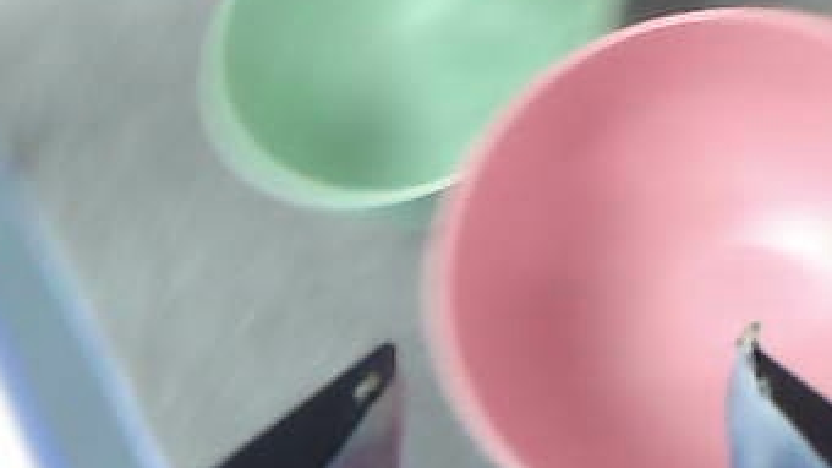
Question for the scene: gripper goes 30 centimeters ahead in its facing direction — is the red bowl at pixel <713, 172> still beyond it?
No
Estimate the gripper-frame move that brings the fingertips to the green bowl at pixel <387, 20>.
The TCP reaches the green bowl at pixel <387, 20> after a tool-frame translation of 7.5 centimeters to the left, 4.1 centimeters down and 33.6 centimeters forward.
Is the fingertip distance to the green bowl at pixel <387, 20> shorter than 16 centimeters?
No
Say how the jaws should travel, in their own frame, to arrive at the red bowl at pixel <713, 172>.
The hand-frame displacement from the fingertips to the red bowl at pixel <713, 172> is 4.8 centimeters to the right, 6.1 centimeters down and 21.6 centimeters forward.
